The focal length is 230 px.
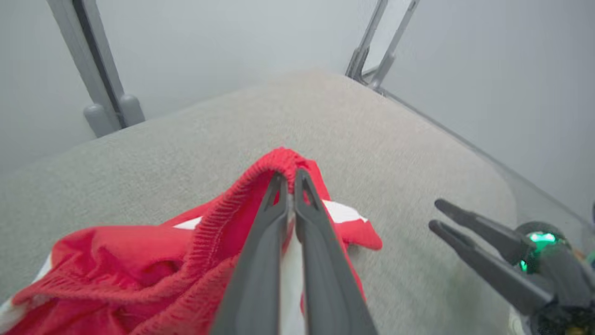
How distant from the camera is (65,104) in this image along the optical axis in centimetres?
42.7

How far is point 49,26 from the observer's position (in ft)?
1.128

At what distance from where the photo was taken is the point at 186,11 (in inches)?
18.85

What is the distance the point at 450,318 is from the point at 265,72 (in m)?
0.731

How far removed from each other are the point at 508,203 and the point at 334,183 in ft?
1.054

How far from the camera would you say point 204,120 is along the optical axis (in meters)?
0.333

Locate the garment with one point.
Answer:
(139, 260)

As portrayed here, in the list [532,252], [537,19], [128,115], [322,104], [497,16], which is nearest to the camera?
[532,252]

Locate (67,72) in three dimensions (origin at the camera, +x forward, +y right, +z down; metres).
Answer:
(0.400, -0.423, -0.160)

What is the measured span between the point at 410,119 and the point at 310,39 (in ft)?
1.612

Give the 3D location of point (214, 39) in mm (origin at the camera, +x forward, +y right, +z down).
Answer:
(562, -204, -296)

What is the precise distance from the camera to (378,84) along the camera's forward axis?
1.084m

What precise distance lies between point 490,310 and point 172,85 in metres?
0.707

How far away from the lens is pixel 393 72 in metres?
0.987

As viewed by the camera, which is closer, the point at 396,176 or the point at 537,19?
the point at 396,176

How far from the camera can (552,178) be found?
2.364 feet

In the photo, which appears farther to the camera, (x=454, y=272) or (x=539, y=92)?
(x=539, y=92)

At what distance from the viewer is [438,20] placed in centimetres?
79.3
